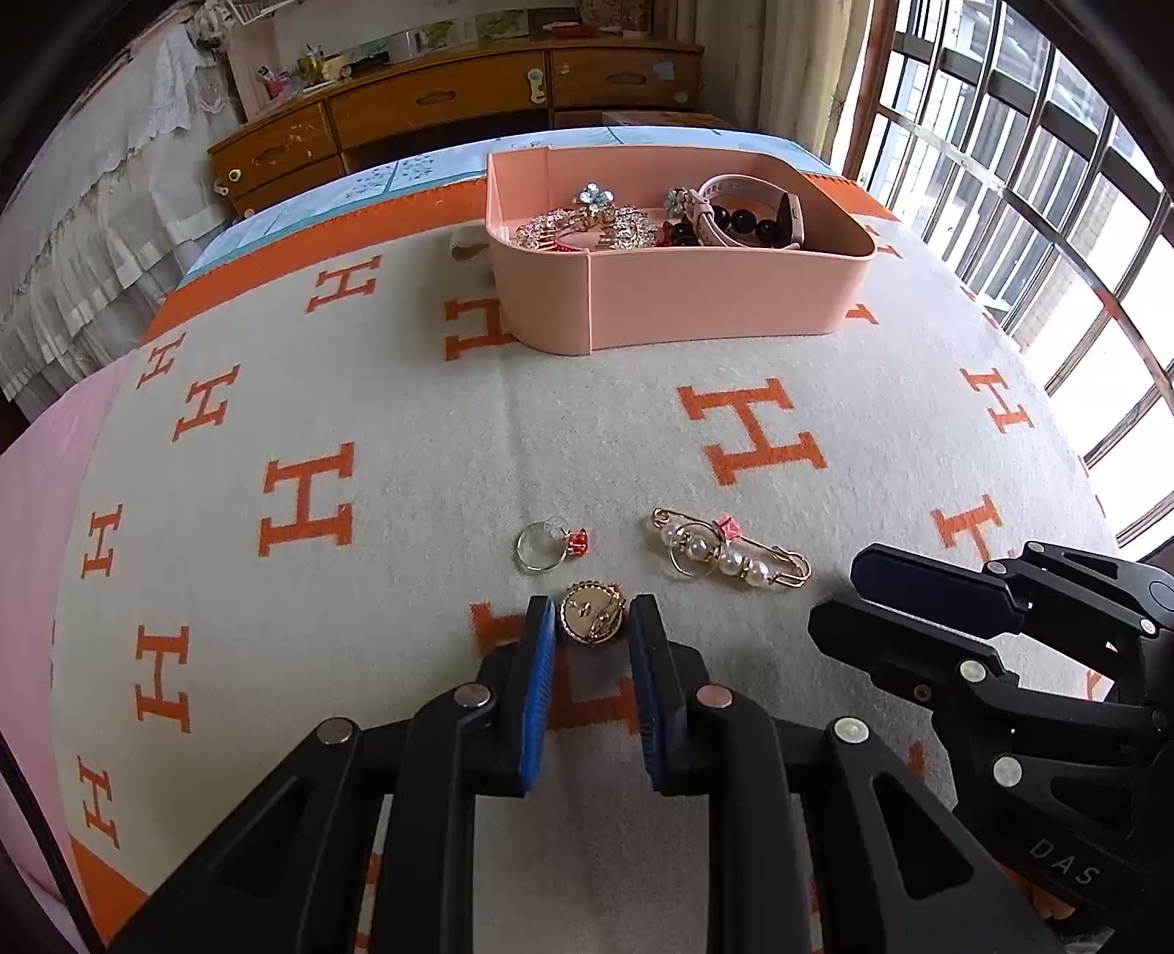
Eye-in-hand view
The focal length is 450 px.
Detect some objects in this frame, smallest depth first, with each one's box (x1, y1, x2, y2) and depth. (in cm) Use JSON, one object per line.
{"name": "pearl safety pin brooch", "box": [652, 508, 812, 588], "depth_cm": 13.3}
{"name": "ring with red gem", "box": [515, 517, 589, 573], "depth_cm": 14.0}
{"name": "pink storage box", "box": [486, 145, 875, 355], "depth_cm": 15.5}
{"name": "pink watch", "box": [685, 175, 804, 250], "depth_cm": 20.2}
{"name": "black bead bracelet", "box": [712, 205, 779, 248], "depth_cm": 20.9}
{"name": "silver rhinestone jewelry", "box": [663, 188, 690, 219], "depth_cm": 22.3}

